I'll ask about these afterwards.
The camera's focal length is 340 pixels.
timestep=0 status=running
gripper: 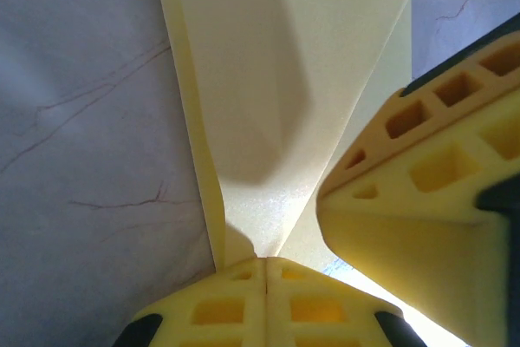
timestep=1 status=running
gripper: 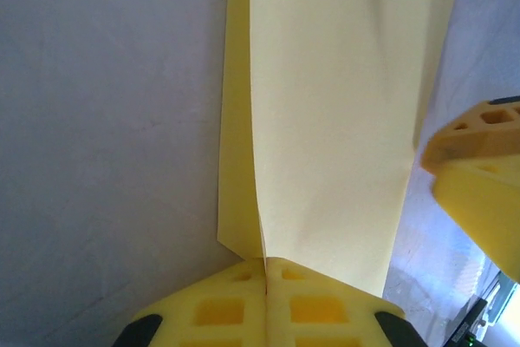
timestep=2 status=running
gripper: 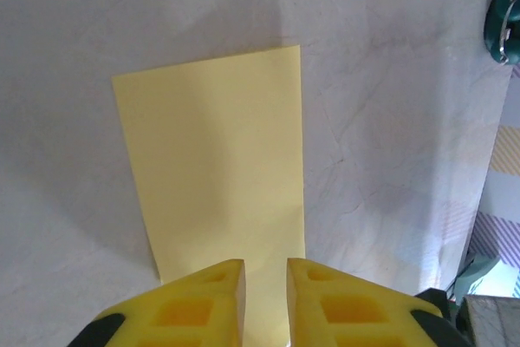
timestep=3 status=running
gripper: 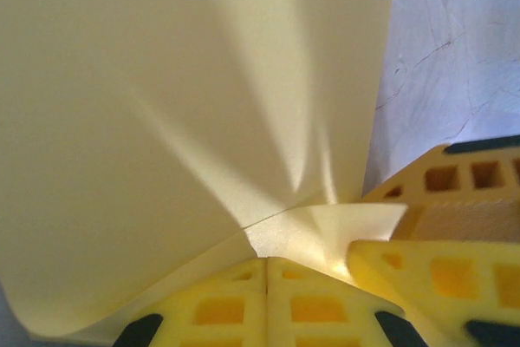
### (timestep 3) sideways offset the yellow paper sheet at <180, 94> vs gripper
Left 16 mm.

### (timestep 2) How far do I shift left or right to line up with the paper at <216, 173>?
Left 23 mm.

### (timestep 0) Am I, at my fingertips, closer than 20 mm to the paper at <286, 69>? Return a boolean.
False

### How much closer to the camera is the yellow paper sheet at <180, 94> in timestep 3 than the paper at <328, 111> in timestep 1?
35 mm.

